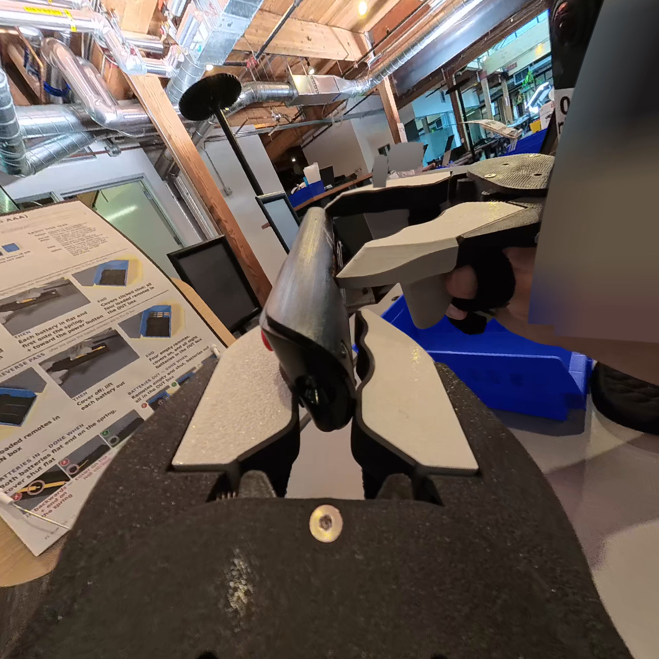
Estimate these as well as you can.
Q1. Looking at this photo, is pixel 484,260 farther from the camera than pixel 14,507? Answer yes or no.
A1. no

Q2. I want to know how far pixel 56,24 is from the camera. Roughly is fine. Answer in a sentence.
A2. I'd say 1.9 m.

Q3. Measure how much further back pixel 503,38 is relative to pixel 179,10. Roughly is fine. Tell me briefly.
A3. 2.6 m, approximately.

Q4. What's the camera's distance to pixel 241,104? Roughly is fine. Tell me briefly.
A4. 3.7 m from the camera.

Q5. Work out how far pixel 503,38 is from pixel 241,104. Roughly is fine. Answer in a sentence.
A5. That's roughly 4.8 m.

